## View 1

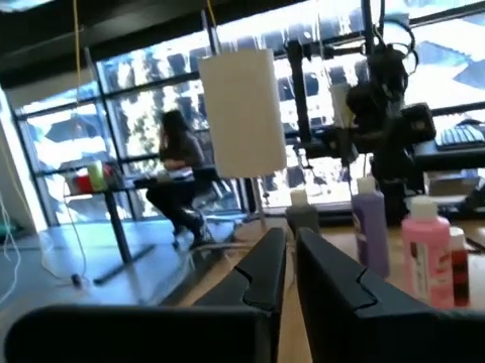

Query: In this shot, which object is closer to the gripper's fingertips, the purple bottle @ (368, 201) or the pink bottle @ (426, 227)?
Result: pink bottle
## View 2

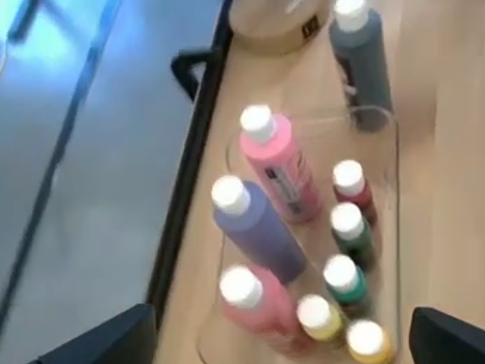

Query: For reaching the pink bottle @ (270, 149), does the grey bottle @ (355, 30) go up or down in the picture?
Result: down
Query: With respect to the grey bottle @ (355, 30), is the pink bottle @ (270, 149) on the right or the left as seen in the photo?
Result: left
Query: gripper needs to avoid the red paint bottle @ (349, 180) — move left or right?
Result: left
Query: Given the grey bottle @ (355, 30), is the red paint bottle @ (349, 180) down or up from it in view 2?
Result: down
